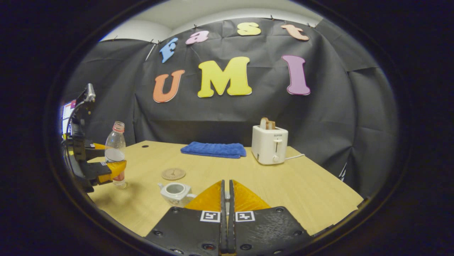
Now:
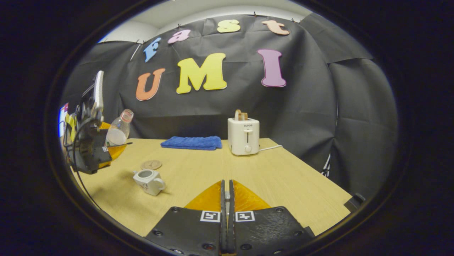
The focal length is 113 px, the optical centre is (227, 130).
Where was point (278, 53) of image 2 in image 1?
[302, 60]
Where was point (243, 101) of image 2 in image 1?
[268, 108]
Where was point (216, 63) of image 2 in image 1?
[240, 67]
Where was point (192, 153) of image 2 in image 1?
[217, 161]
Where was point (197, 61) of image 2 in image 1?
[220, 64]
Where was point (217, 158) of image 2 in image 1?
[243, 167]
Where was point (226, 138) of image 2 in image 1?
[249, 145]
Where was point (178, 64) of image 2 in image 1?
[200, 66]
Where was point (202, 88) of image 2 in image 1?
[225, 93]
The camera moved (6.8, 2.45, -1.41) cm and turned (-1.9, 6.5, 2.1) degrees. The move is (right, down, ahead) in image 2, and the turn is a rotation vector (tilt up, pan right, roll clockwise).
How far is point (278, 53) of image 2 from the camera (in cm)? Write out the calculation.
Match in image 1: (302, 60)
Lens distortion: too large to triangulate
Depth by eye: about 51.3 cm
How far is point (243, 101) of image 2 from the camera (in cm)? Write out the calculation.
Match in image 1: (268, 108)
Lens distortion: too large to triangulate
Depth by eye: about 66.0 cm
